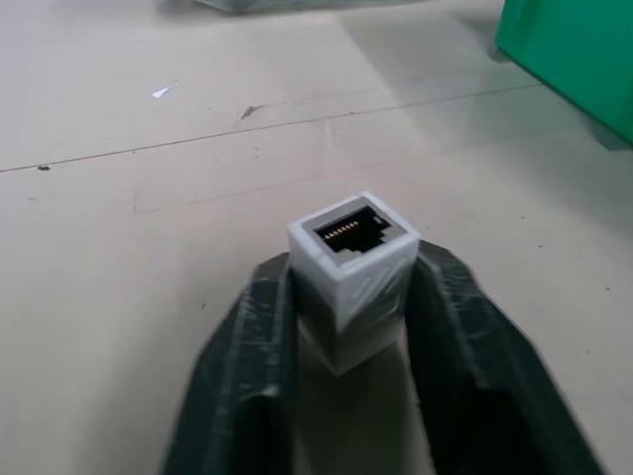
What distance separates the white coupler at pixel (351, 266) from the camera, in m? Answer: Depth: 0.076 meters.
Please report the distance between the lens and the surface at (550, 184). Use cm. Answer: Looks like 14.8 centimeters.
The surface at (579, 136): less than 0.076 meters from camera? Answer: no
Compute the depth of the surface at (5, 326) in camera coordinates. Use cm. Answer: It's roughly 10.2 centimeters from the lens.
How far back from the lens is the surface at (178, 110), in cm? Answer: 17.7 centimeters from the camera.
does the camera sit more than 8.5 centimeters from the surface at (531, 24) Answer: yes
